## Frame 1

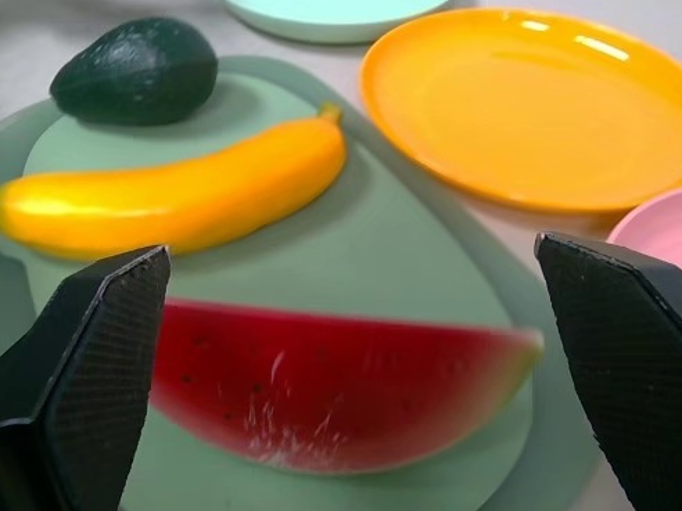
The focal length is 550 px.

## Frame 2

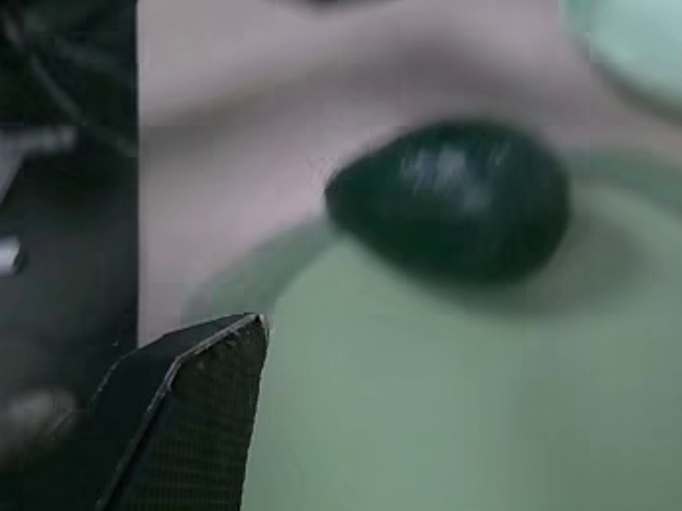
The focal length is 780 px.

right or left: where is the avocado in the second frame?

Right.

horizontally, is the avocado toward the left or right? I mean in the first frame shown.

Left.

